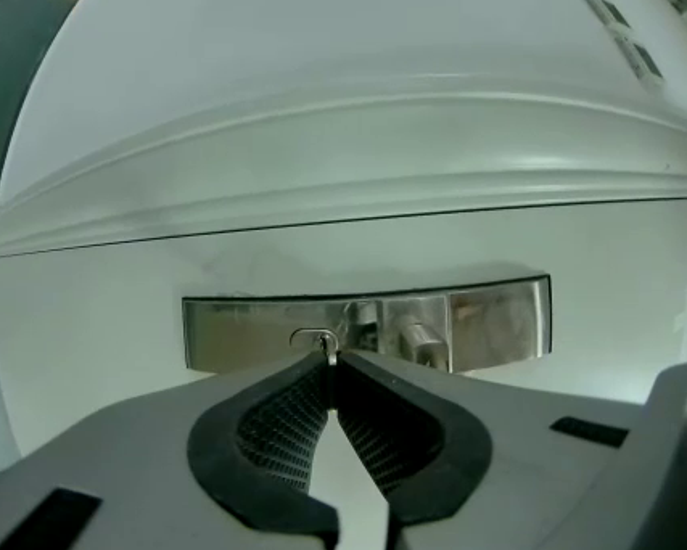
- how far is the spot at pixel <304, 24> from the spot at pixel <283, 131> in real life
A: 153 mm B: 334 mm
- A
- What depth does the camera see the spot at pixel <211, 222> at?
A: 194 mm B: 284 mm
- A
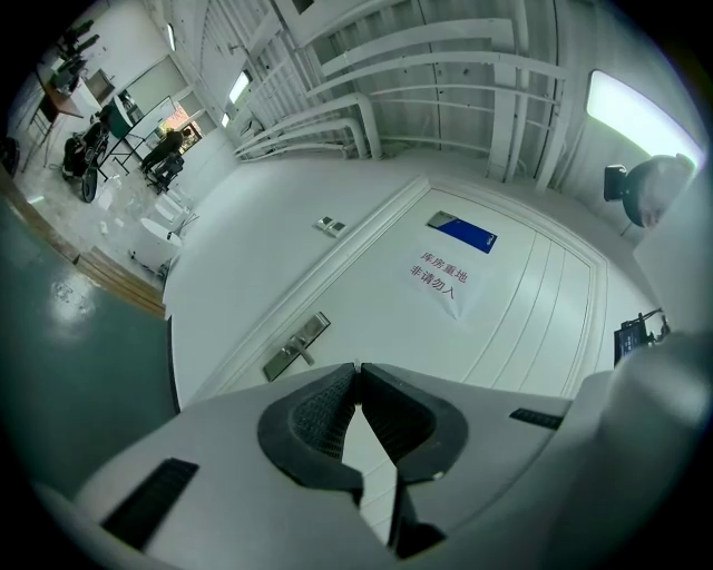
- how far is the spot at pixel <497, 360> from the spot at pixel <437, 314> in real life
A: 234 mm B: 144 mm
- A
- What depth does the camera see the spot at pixel <437, 314> at?
A: 1639 mm B: 751 mm C: 508 mm D: 1109 mm
- C
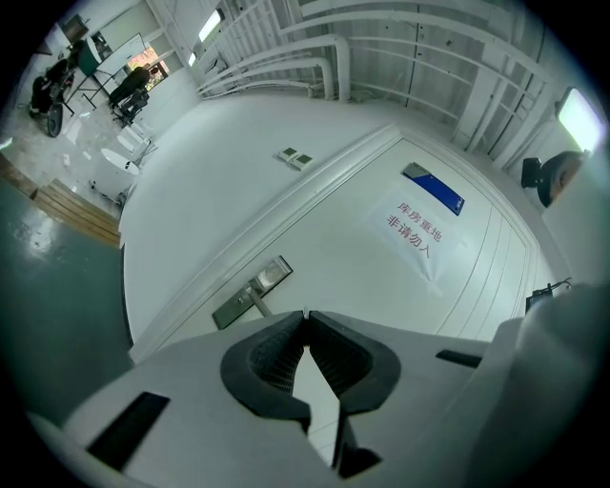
- how far is the spot at pixel <386, 311> from the spot at pixel <411, 239> in real life
A: 110 mm B: 162 mm C: 240 mm
- C
- What depth does the camera see the spot at pixel <228, 269> at?
A: 866 mm B: 481 mm
- B
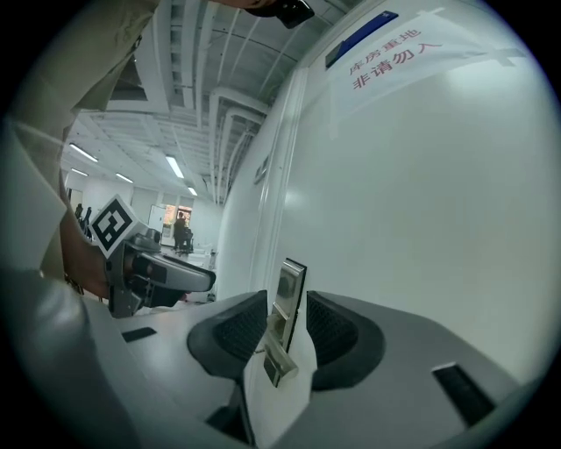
- how far is the spot at pixel <360, 329> from the spot at pixel <159, 224> in real life
A: 7288 mm B: 4886 mm
- B
- What depth does the camera see the spot at pixel <387, 209> at?
A: 123 mm B: 66 mm
- A
